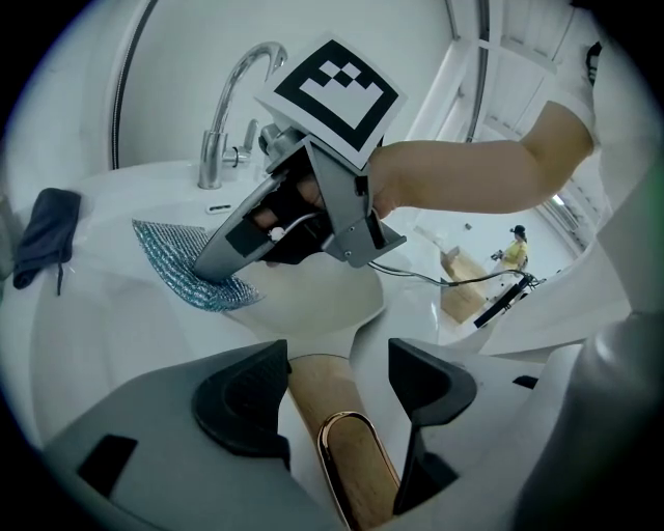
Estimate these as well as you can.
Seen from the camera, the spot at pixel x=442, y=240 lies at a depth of 3.050m.
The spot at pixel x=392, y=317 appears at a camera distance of 0.197m.
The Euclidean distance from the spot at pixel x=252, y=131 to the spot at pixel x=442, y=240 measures 3.788m.
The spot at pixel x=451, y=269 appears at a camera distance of 1.573m.
